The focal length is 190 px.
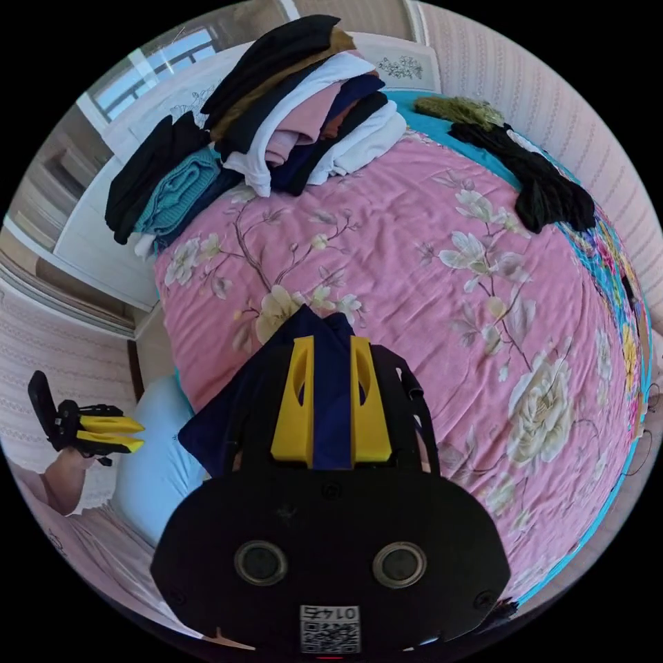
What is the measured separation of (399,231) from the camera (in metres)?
0.26

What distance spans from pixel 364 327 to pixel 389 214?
200 millimetres

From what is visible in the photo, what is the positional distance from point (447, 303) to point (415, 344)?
75mm

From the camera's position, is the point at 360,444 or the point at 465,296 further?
the point at 465,296

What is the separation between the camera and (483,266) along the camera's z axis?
0.23 m

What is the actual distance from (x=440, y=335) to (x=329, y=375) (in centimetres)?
14.9

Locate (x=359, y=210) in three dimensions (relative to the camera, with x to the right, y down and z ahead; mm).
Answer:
(45, -211, 278)

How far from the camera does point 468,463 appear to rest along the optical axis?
0.18m

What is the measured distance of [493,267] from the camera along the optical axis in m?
0.23

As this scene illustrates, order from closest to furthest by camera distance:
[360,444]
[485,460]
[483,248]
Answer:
1. [360,444]
2. [485,460]
3. [483,248]

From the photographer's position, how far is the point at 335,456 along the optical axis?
0.20 meters

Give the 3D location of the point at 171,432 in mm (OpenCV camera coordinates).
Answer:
(-295, 172, 256)

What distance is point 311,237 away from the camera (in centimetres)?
27.2

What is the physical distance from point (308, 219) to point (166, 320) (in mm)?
343

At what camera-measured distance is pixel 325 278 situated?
0.828 feet

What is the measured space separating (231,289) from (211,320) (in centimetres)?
5.8

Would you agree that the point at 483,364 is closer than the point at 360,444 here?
No

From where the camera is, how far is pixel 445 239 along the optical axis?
0.819 ft

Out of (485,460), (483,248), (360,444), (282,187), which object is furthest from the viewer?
(282,187)

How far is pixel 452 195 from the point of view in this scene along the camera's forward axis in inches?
10.36

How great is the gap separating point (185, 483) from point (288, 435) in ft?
1.32

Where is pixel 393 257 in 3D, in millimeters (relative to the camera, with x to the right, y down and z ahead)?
(86, -115, 252)
